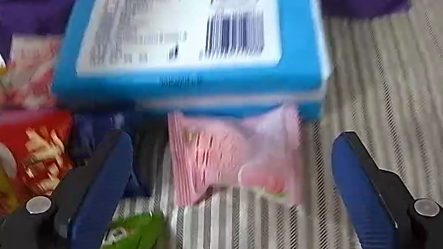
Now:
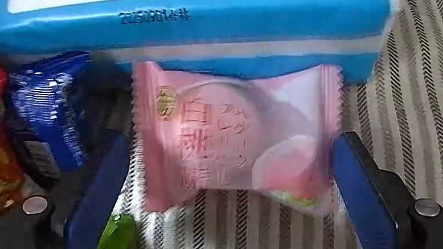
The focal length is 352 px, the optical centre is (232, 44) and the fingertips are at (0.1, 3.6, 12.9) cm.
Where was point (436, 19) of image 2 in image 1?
[374, 71]
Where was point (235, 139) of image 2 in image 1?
[230, 156]
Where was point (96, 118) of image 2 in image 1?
[137, 146]
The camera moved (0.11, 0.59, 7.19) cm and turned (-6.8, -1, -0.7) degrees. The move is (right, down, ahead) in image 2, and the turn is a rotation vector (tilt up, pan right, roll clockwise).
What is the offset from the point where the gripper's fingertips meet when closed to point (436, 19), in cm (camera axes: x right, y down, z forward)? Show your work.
Match in image 1: (374, 71)
Lens distortion: too large to triangulate
Estimated depth ~ 14.7 cm
Right of the camera ~ 9.7 cm
Down from the camera ~ -1.2 cm
Offset = (right, down, depth) - fingertips = (9.7, -1.2, 14.7) - (0.1, 3.6, 12.9) = (9.6, -4.8, 1.8) cm
Would the fingertips close on that exact spot? no
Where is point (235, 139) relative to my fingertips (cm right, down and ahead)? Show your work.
Match in image 1: (230, 156)
Lens distortion: too large to triangulate
Estimated depth ~ 11.3 cm
Right of the camera = (x - centre x) * depth / focal length = (235 - 232) * 11.3 / 352 = 0.1 cm
Down from the camera = (y - centre y) * depth / focal length = (139 - 44) * 11.3 / 352 = 3.0 cm
Offset = (right, down, depth) - fingertips = (0.1, 3.0, 11.3) - (0.1, 3.6, 12.9) = (0.0, -0.6, -1.6) cm
Would the fingertips close on that exact spot? yes
